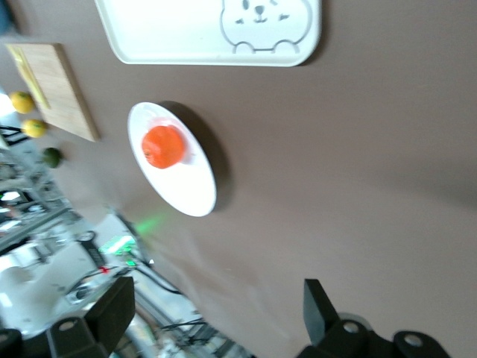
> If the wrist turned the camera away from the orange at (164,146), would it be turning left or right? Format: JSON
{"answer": "right"}
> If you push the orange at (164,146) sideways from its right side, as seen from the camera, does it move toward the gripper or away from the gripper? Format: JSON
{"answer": "away from the gripper"}
